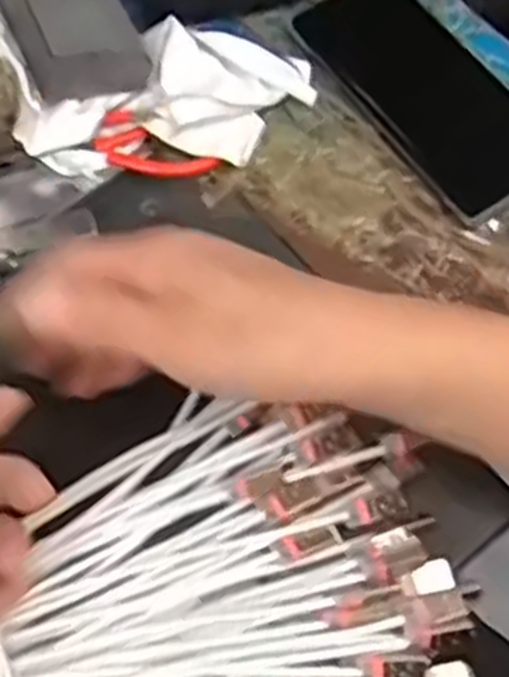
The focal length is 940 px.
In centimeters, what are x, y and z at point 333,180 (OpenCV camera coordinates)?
(4.2, -8.3, 49.5)

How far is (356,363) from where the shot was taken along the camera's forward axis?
13.88 inches

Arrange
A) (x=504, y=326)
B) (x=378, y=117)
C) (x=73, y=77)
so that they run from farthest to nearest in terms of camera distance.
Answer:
(x=378, y=117)
(x=73, y=77)
(x=504, y=326)

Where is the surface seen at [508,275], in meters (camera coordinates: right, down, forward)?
(0.127, -0.032, 0.480)

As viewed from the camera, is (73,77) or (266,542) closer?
(266,542)

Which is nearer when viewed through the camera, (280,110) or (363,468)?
(363,468)

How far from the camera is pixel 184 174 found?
48.9 centimetres

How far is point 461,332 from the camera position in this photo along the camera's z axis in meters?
0.359

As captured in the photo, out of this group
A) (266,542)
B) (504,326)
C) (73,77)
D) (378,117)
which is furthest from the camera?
(378,117)

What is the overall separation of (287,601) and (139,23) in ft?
1.062

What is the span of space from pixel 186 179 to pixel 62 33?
96mm

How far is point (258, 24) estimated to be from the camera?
537 mm

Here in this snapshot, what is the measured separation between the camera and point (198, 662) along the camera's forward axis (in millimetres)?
382

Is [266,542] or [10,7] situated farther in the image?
[10,7]

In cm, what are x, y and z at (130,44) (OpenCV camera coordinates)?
(-6.4, -15.1, 47.4)

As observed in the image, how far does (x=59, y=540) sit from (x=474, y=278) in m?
0.239

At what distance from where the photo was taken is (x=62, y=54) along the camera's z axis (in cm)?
45.0

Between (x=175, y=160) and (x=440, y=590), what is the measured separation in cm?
25.2

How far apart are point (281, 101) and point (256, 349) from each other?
204 mm

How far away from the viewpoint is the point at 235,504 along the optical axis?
0.415 m

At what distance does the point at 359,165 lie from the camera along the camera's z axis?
0.501m

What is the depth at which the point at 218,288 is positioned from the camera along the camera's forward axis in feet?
1.155

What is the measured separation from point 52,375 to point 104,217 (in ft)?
0.327
